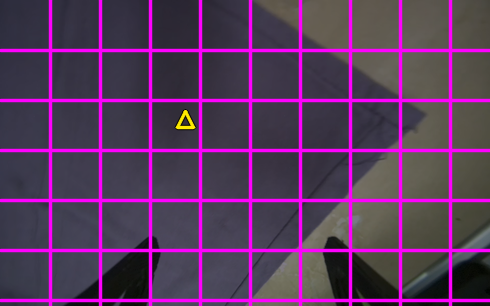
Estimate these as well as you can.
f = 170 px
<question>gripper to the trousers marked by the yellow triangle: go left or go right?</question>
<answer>left</answer>
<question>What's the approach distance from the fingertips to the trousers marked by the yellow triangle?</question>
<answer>72 millimetres</answer>
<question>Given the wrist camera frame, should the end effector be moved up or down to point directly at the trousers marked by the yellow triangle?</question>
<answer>up</answer>
